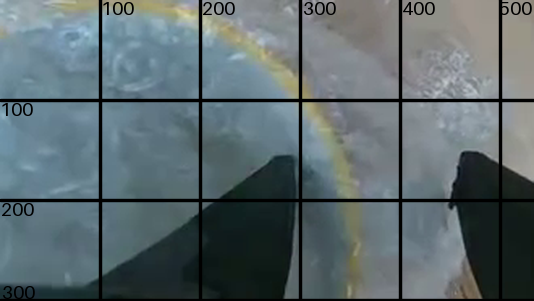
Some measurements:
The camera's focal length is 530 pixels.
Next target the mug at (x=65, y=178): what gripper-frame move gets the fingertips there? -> 0.068 metres to the left / 0.005 metres down / 0.006 metres forward
